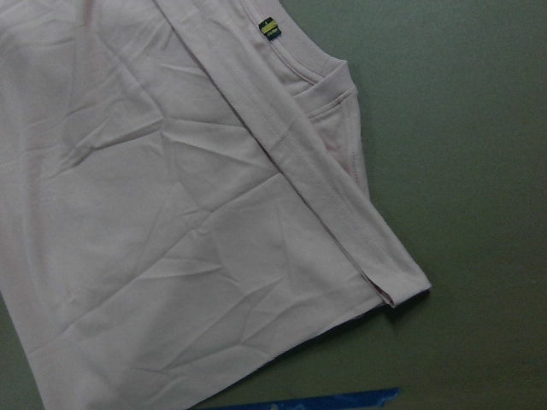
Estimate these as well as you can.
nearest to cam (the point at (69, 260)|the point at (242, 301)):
The point at (242, 301)
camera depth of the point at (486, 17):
9.8 inches
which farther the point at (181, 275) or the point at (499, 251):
The point at (181, 275)
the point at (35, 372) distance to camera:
13.1 inches
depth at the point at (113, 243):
12.6 inches
